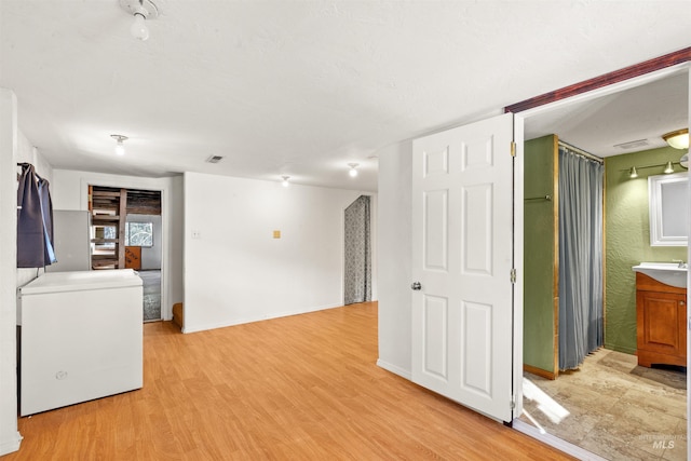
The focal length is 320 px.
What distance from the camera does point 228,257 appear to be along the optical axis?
5113 mm

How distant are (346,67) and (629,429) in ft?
9.94

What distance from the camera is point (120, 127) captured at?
279cm

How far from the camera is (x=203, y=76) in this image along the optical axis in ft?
6.17

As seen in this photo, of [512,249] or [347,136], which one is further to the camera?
[347,136]

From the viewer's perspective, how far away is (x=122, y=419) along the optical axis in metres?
2.44

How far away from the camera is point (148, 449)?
207 cm

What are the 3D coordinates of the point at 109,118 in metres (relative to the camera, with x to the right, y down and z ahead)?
(-1.88, -0.89, 2.56)

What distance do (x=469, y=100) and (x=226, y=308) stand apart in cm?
444

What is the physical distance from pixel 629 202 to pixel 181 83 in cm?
459

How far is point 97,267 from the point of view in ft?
18.9

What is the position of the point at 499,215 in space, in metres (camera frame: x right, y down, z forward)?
(1.09, -0.11, 2.28)

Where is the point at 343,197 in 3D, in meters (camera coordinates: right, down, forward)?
(-0.03, -0.68, 6.55)

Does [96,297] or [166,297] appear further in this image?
[166,297]

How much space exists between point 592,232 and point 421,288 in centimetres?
230

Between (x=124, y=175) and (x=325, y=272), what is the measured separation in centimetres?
372

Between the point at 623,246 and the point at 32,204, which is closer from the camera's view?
the point at 32,204

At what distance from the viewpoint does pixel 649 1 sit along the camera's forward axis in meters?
1.27

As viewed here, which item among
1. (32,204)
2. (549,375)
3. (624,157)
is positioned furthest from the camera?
(624,157)

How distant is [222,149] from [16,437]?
2.78 m

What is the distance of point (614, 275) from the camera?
3738mm

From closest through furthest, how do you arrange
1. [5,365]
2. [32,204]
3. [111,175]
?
[5,365] < [32,204] < [111,175]

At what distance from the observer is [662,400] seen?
8.50ft
